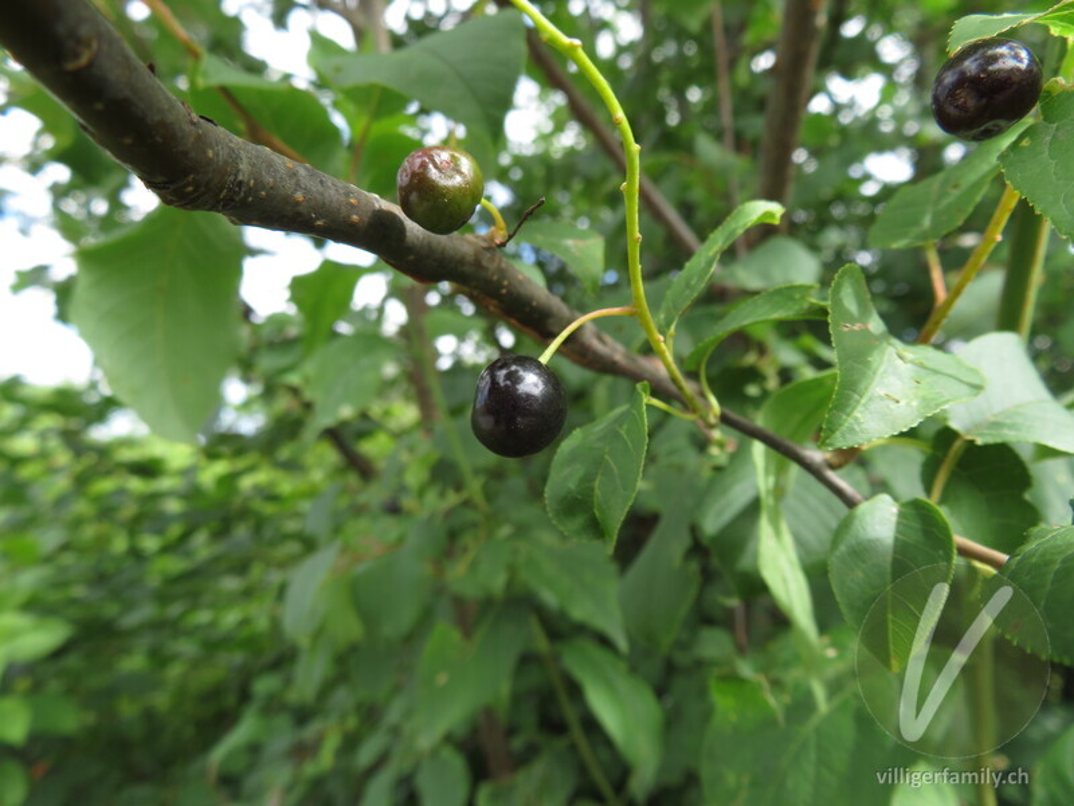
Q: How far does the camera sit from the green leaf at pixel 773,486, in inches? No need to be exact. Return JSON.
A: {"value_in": 3}
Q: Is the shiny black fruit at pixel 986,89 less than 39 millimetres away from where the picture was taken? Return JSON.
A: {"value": false}
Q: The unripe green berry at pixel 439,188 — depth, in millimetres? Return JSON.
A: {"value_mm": 63}
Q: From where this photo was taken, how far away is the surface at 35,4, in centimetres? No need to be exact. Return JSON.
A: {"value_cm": 4}
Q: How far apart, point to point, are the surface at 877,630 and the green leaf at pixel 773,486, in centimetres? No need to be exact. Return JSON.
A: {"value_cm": 2}
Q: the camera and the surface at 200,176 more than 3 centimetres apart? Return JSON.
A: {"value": true}
